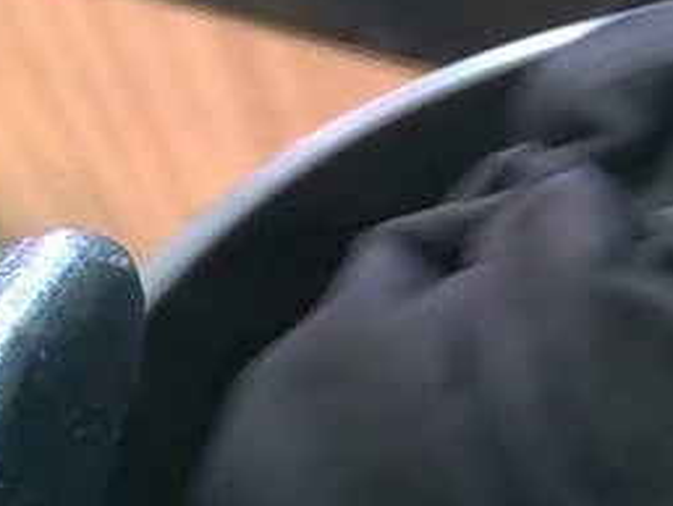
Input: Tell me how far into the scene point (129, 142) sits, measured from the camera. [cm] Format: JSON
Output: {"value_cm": 91.4}
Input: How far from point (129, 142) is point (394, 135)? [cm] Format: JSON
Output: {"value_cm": 67.8}
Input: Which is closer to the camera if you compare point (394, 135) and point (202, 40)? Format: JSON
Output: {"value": "point (394, 135)"}
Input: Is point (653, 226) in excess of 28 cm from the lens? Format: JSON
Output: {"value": false}
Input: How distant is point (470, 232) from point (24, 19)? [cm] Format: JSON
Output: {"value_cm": 75.8}
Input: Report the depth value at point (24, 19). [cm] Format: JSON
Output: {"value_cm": 89.7}
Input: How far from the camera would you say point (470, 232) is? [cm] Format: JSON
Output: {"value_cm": 22.3}
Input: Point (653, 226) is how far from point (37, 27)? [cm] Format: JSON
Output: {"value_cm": 77.8}
